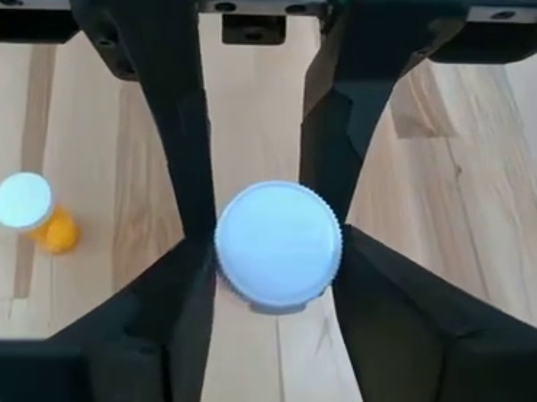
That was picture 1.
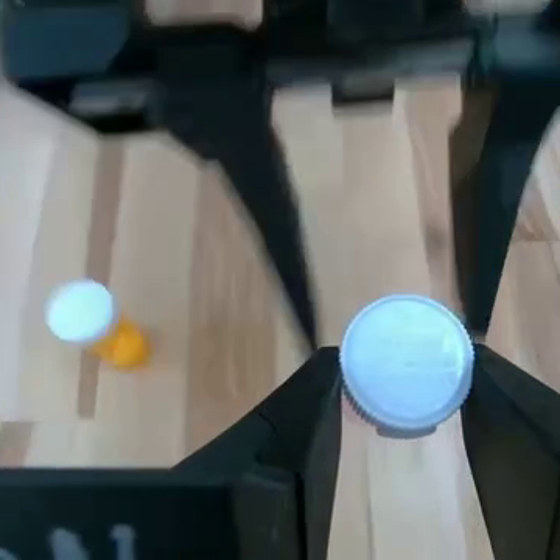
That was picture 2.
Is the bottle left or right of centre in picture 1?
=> left
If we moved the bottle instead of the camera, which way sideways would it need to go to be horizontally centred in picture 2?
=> left
